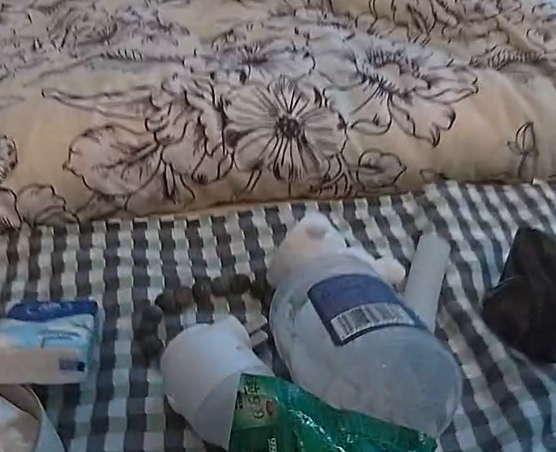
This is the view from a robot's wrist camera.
Q1. Quick one: depth of point (95, 11)? (Unit: centimetres)
A1. 48 cm

Q2. What's the camera depth reading for point (96, 221)? (Unit: centimetres)
A2. 35 cm

Q3. Check: point (200, 242) nearer than 20 cm to camera? True or false?
A3. False

Q4. Compute the depth difference, point (36, 66) minus point (397, 229). (Unit: centimetres)
A4. 6 cm

Q5. Using depth, how far is point (544, 187) from point (95, 11)? (Unit: centimetres)
A5. 47 cm

